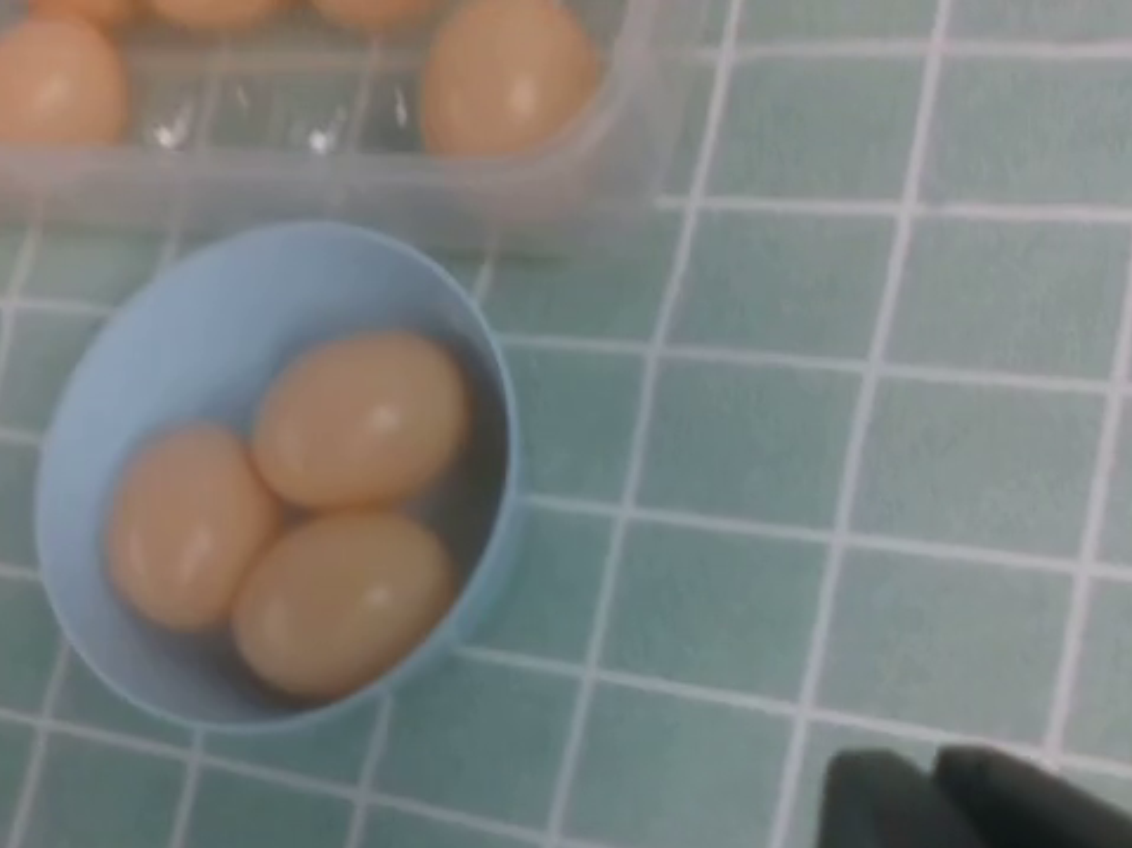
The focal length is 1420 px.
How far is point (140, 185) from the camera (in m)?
0.353
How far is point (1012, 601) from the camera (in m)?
0.294
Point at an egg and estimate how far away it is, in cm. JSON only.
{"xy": [194, 513], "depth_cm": 33.3}
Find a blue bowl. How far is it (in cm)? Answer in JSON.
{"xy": [194, 348], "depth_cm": 35.5}
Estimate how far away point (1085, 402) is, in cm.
29.5
